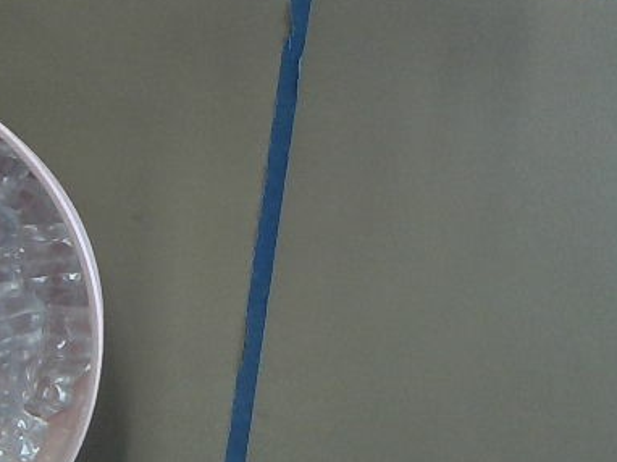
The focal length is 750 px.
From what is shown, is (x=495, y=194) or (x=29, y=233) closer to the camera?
(x=29, y=233)

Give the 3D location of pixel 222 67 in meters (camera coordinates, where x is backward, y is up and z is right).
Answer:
(-0.348, 0.078, -0.041)

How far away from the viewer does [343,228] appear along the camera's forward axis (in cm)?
36.0

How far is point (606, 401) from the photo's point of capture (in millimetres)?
377

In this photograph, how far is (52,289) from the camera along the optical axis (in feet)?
0.989

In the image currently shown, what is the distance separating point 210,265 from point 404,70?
0.131 metres

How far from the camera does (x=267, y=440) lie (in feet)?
1.213

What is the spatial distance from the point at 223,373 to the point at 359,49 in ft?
0.555

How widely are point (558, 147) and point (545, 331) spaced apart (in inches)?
3.51

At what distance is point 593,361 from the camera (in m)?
0.374

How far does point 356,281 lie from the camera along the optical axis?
1.192 ft

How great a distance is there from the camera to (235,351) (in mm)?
364

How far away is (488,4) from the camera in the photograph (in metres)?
0.351

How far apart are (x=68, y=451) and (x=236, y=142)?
0.509ft

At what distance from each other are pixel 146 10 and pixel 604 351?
0.901 feet

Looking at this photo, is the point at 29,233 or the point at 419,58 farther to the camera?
the point at 419,58

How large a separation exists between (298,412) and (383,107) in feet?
0.503

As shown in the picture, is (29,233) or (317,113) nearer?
(29,233)

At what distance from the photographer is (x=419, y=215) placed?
0.361 meters

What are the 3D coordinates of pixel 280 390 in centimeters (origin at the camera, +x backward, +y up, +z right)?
(-36.7, -7.7, -1.4)

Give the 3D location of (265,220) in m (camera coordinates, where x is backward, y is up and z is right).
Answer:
(-0.358, 0.005, -0.021)
